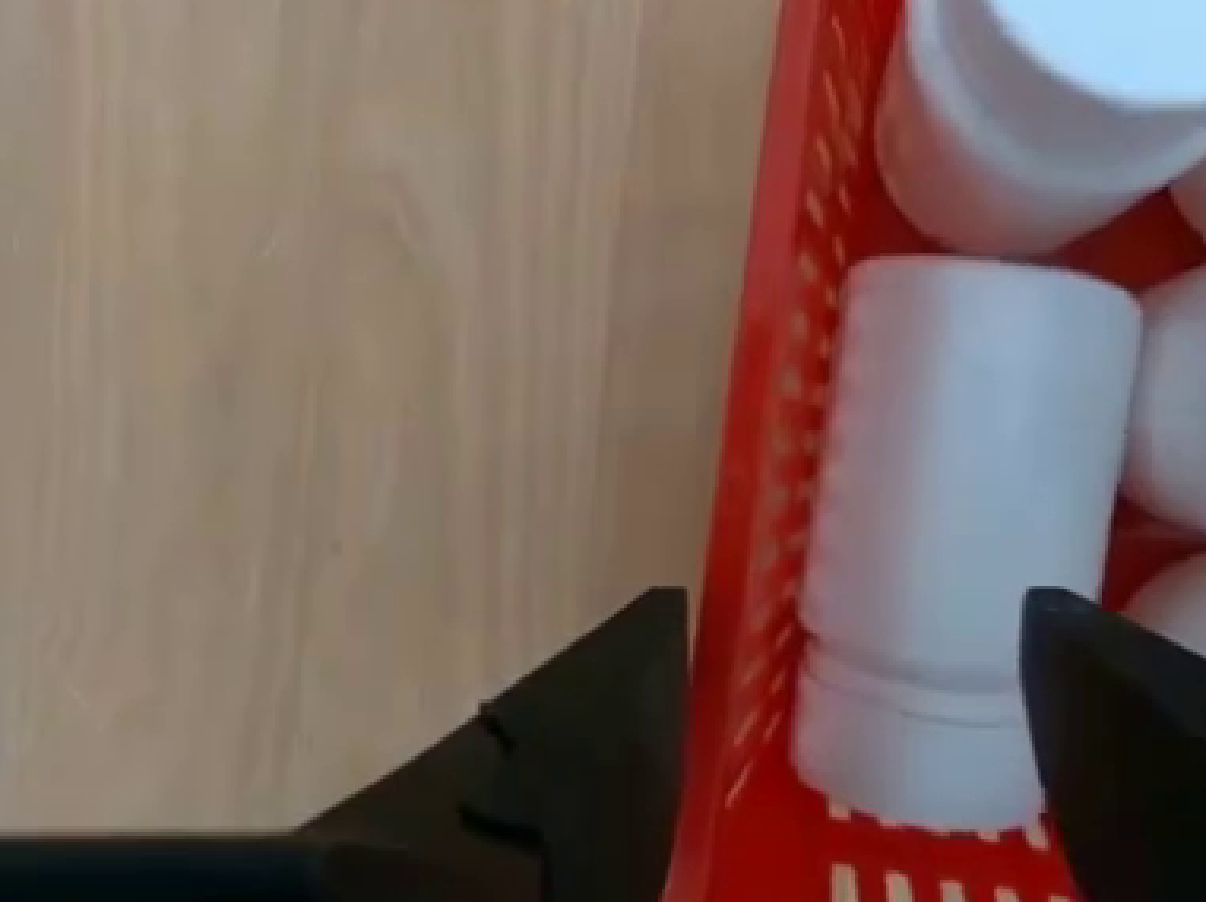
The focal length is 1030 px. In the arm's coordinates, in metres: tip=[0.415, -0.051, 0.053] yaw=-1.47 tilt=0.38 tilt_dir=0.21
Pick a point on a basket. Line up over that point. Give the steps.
Basket: pixel (764, 824)
Spot straight below the gripper: (842, 609)
Error right in the image ≈ -0.010 m
Error up in the image ≈ -0.027 m
Image right, in the arm's axes = (cos(yaw), sin(yaw)) = (cos(-1.47), sin(-1.47)) = (0.101, -0.995)
Image up, in the arm's axes = (-sin(yaw), cos(yaw)) = (0.995, 0.101)
Move = error right × image right + error up × image up = -0.010 × (0.101, -0.995) + (-0.027) × (0.995, 0.101) = (-0.028, 0.007) m
Goal = tip + move = (0.415, -0.051) + (-0.028, 0.007) = (0.387, -0.044) m
Length of the move = √((-0.028)² + 0.007²) = 0.029 m
Lined up before moving (within 0.02 m)? 0.029 ≥ 0.02, so no
